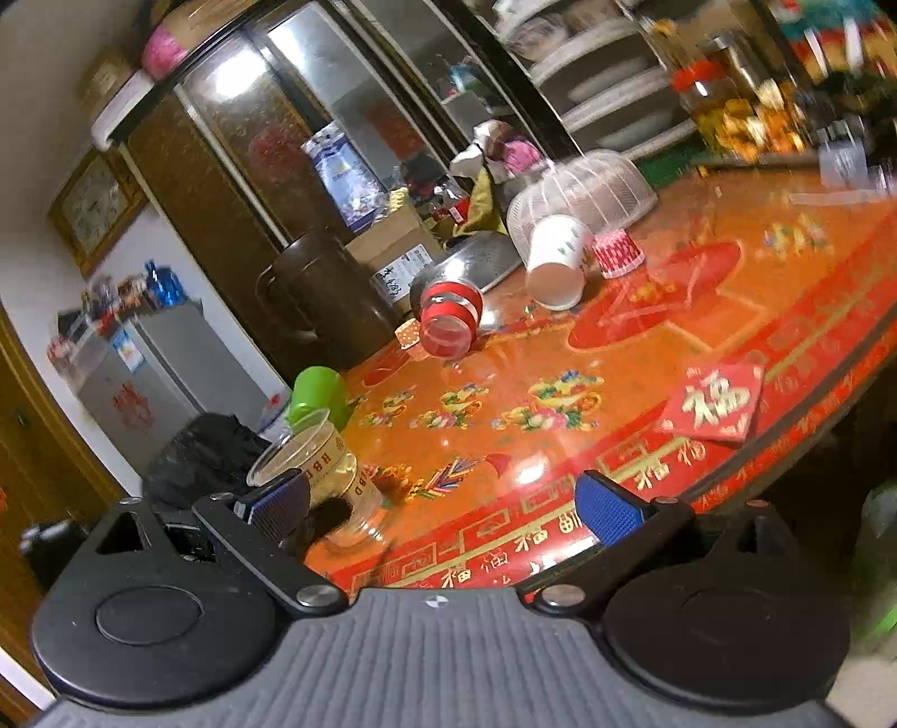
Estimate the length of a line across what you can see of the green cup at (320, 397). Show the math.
Physical span ≈ 7.2 cm
Edges: (292, 395), (348, 399)
Span in pixels = √((348 − 292)² + (399 − 395)²) = 56 px
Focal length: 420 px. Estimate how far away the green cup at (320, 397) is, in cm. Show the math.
Distance = focal length × physical span / span in pixels = 420 × 7.2 / 56 = 54.0 cm
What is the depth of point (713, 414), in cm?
16.8
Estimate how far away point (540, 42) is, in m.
0.489
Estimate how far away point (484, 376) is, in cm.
37.0
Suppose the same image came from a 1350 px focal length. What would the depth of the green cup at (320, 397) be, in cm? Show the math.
Distance = focal length × physical span / span in pixels = 1350 × 7.2 / 56 = 173.6 cm
